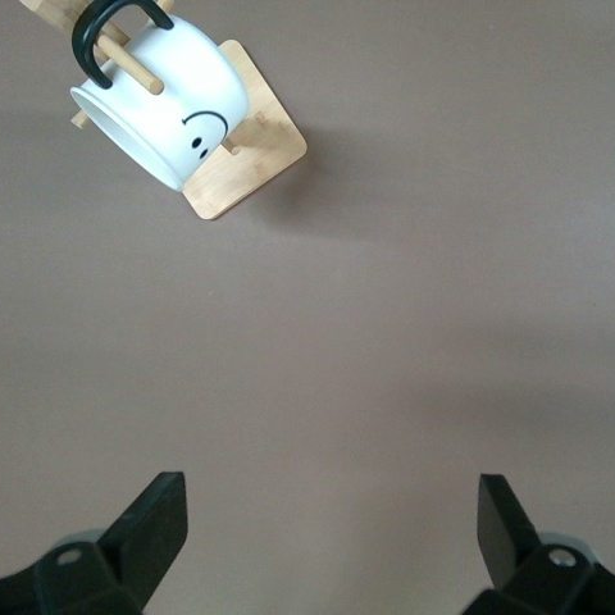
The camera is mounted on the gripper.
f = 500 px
the white smiley cup axial distance ahead of gripper ... 18 centimetres.
tool-frame planar gripper move to the white smiley cup ... 12 centimetres left, 17 centimetres up.
